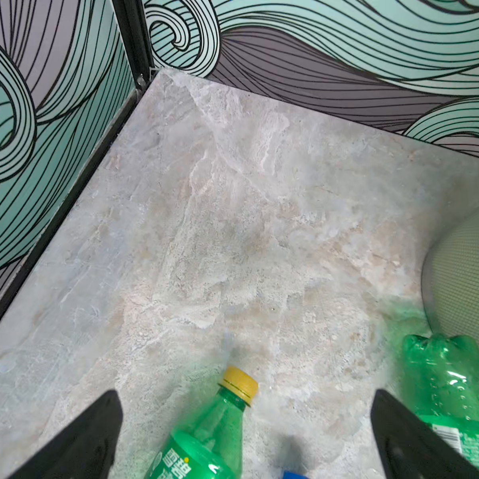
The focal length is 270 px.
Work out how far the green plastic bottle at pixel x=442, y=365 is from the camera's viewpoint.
23.1 centimeters
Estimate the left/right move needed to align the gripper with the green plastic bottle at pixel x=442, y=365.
17.1 centimeters right
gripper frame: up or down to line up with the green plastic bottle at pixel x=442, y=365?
down
